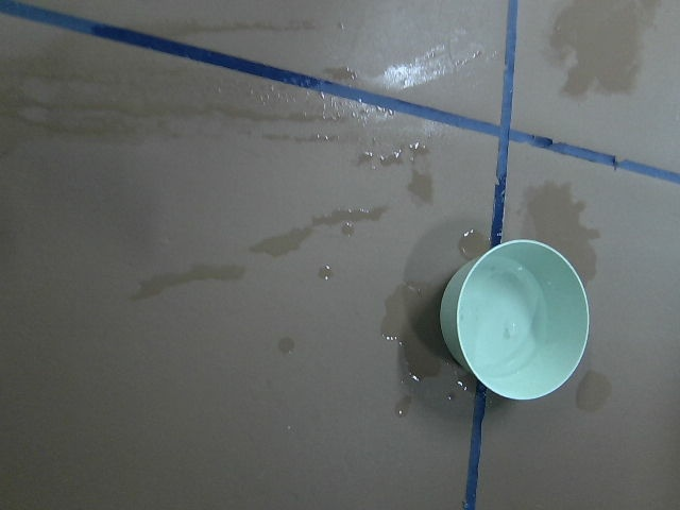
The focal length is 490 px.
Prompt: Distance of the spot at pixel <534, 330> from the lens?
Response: The depth is 16.2 inches.

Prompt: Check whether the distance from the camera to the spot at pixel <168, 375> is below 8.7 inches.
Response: Nope.

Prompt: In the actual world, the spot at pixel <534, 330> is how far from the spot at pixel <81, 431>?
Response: Best guess: 13.6 inches.

